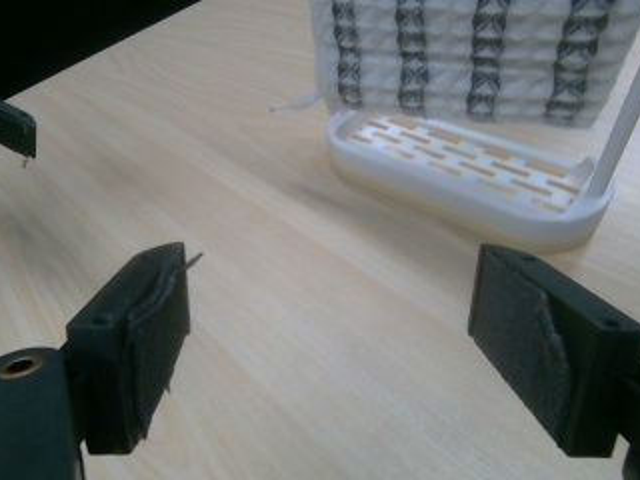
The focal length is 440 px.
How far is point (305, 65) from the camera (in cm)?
40.4
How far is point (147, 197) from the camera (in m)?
0.316
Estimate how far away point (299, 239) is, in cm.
26.2
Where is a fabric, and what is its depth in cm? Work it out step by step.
Location: (489, 61)
Edge pixels: (317, 64), (621, 64)
Size in pixels = 621 − 317 = 304 px
True size ≈ 13.4 cm
Depth = focal length × true size / size in pixels = 440 × 13.4 / 304 = 19.4 cm
